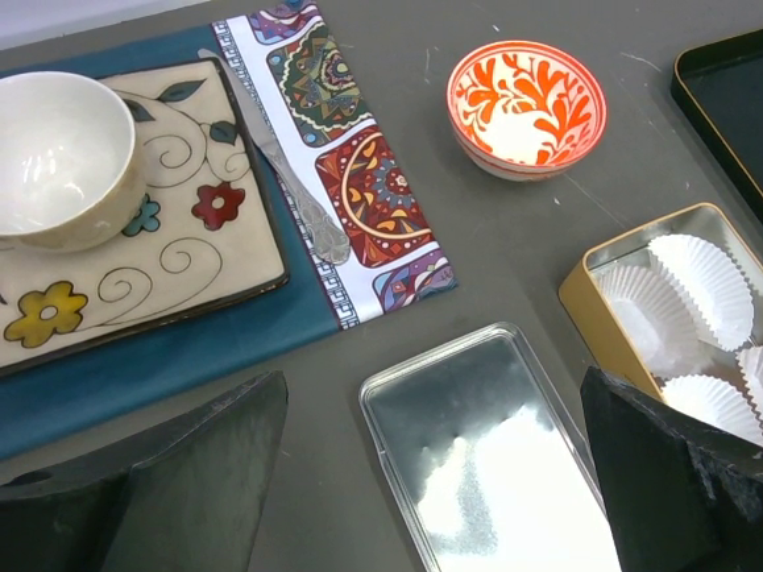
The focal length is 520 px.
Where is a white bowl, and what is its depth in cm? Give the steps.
Position in the image: (71, 157)
Edges: (73, 74), (73, 249)
Span in pixels = 249 - 74 = 175 px
Actual span ≈ 11.2 cm
Depth = focal length · actual span / span in pixels = 520 · 11.2 / 175 = 33.3 cm
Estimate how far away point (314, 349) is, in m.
0.345
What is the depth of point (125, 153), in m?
0.333
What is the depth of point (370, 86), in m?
0.429
